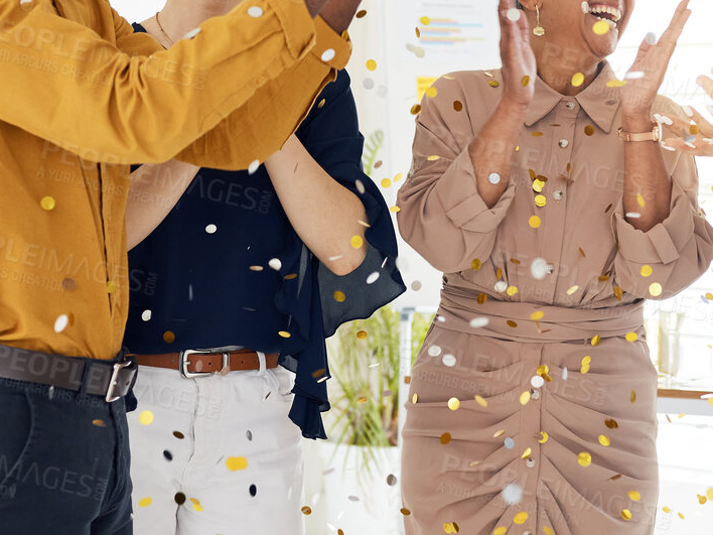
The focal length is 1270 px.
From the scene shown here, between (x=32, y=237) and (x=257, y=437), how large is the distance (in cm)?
66

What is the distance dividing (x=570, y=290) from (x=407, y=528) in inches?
23.0

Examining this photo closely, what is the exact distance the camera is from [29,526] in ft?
5.12

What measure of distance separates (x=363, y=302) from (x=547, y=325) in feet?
1.40

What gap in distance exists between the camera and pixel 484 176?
7.81ft

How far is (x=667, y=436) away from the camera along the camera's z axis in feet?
17.5

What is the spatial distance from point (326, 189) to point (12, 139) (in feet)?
2.08

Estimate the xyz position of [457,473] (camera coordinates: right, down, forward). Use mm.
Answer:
(197, 394, 2469)

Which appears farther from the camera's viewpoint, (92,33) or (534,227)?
(534,227)

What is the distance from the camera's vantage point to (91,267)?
5.47 ft

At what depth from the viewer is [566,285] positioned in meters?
2.43

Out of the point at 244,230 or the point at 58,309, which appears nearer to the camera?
the point at 58,309

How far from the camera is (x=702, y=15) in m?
5.22

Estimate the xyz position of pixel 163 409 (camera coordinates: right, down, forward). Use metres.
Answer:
(-0.30, 0.22, 2.11)

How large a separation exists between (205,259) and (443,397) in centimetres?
60

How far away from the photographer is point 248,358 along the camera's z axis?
2.15m

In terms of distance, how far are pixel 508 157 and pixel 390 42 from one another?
2518 millimetres

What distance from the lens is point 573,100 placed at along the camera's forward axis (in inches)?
99.8

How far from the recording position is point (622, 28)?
2.53 metres

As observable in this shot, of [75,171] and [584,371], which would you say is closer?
[75,171]

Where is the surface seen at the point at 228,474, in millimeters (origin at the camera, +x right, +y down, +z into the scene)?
(-201, 330, 2119)
